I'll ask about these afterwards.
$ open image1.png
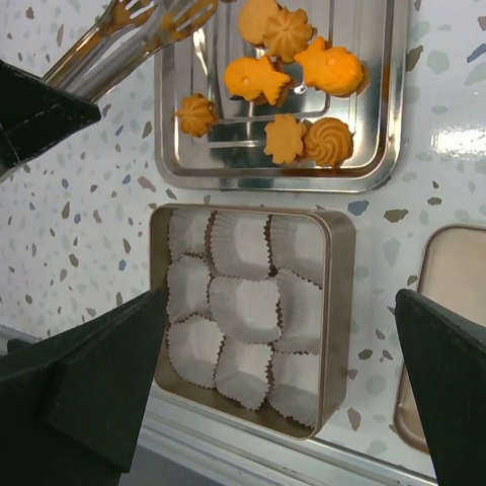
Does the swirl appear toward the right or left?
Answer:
right
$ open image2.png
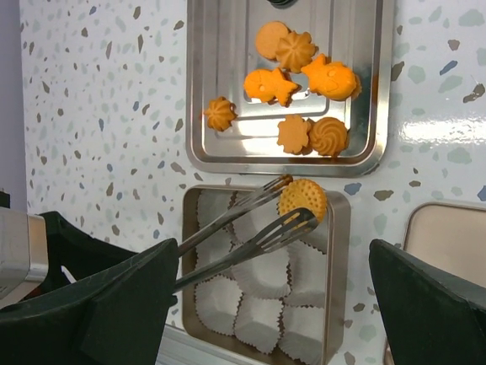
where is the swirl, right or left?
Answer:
right
